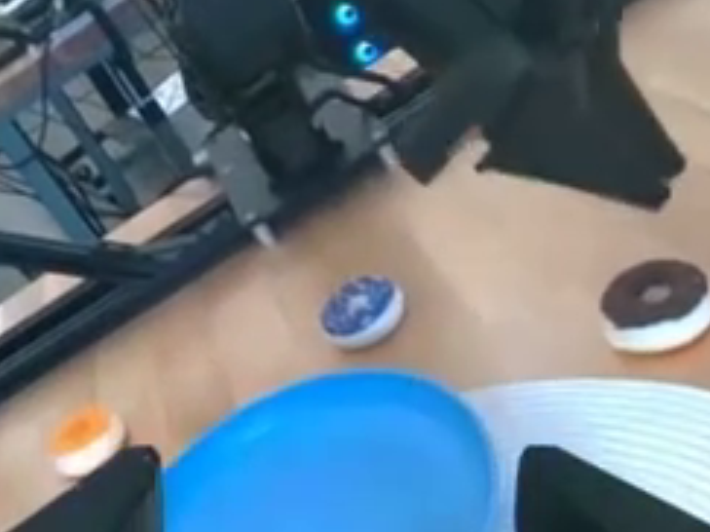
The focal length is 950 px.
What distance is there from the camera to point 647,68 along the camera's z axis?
0.655m

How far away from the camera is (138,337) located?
702mm

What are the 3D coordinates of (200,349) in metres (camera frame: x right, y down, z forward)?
(-0.107, 0.058, 0.640)

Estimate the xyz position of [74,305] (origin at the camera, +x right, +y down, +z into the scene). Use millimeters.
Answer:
(-229, 33, 754)

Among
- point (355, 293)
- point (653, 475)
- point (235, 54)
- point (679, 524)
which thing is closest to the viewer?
point (679, 524)

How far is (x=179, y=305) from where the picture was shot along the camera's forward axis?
711mm

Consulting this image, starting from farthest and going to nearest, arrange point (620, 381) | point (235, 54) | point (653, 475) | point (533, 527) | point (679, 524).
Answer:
point (235, 54)
point (620, 381)
point (653, 475)
point (533, 527)
point (679, 524)

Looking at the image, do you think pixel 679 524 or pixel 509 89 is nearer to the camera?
pixel 679 524

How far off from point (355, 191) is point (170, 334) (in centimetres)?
17.4

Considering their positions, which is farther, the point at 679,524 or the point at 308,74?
the point at 308,74

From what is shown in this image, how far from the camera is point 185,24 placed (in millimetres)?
641

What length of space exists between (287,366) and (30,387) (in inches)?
10.58

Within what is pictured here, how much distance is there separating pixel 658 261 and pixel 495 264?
0.347ft

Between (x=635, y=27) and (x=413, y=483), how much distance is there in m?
0.431

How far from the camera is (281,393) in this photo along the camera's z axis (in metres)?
0.486

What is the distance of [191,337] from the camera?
66.0 centimetres

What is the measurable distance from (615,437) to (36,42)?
6.553 feet

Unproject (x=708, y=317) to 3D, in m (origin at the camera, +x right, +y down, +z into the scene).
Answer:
(0.156, 0.024, 0.435)

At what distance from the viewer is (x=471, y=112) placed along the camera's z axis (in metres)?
0.374

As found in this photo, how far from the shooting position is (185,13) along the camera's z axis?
63.6cm

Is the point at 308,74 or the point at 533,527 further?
the point at 308,74

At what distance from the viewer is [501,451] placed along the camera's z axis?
0.431 meters

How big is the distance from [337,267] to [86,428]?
0.197m
